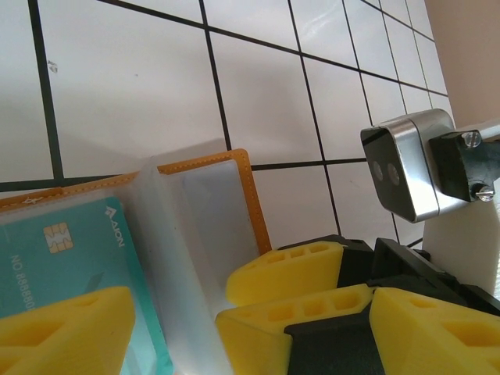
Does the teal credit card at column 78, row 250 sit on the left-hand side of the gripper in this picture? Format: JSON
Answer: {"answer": true}
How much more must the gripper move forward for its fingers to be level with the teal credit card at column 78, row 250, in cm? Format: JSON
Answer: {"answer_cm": 4}
